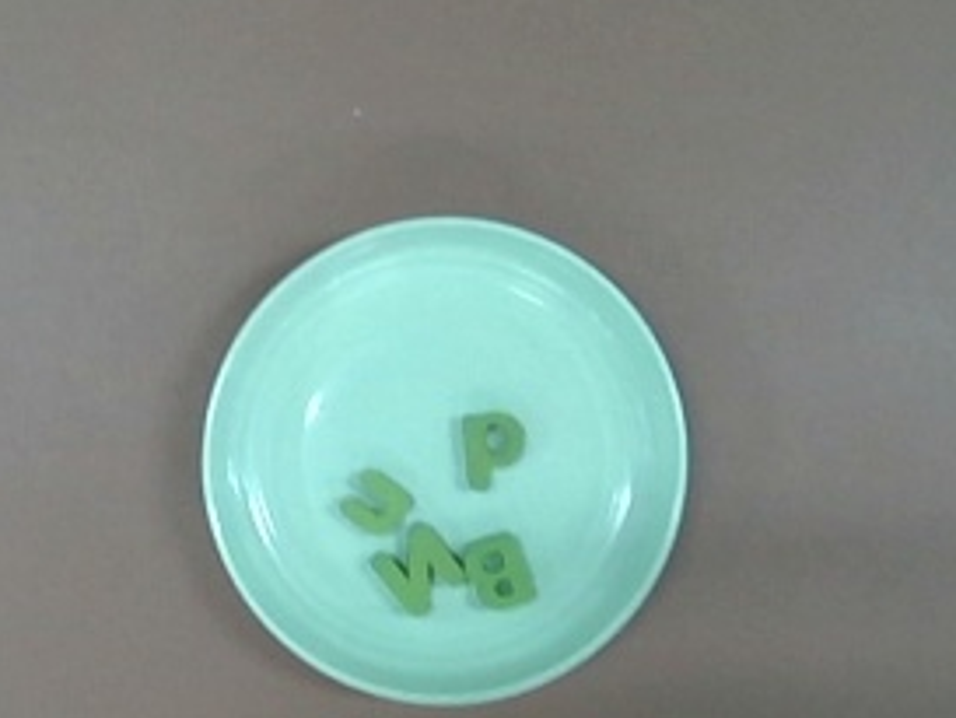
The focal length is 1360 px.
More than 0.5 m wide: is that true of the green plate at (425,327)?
no
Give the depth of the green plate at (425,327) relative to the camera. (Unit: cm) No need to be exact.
About 58 cm.
